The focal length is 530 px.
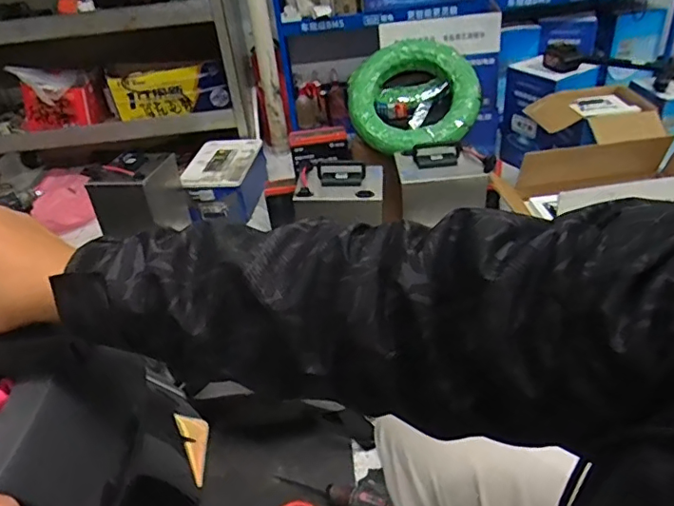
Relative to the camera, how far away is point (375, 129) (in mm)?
1456

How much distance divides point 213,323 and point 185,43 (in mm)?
1712

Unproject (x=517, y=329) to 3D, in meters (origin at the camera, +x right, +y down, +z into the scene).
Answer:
(0.100, 0.042, 0.292)

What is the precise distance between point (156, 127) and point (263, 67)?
45.8 cm

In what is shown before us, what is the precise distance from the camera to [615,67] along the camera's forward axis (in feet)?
5.951

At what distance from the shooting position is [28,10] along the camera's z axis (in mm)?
1939

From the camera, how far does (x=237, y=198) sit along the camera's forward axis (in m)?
1.721

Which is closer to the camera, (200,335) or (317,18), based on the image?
(200,335)

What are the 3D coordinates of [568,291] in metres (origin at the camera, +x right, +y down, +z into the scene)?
(0.121, 0.020, 0.276)

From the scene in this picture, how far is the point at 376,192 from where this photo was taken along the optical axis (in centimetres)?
126.2

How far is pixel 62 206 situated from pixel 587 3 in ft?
6.440

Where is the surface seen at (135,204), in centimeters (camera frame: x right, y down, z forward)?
(-55.1, -13.1, 144.5)

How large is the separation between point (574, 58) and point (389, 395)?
1.510 meters

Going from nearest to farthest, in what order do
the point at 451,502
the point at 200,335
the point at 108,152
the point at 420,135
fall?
the point at 200,335 → the point at 451,502 → the point at 420,135 → the point at 108,152

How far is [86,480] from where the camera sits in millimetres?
354

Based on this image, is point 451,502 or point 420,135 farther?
point 420,135

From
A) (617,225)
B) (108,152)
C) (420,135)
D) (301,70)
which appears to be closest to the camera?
(617,225)

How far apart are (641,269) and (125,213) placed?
4.642 ft

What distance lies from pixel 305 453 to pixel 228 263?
0.838 m

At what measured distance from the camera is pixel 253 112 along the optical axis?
6.875ft

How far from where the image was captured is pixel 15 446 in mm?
328

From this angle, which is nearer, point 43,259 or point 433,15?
point 43,259

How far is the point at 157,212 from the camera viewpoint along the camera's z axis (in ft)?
4.898
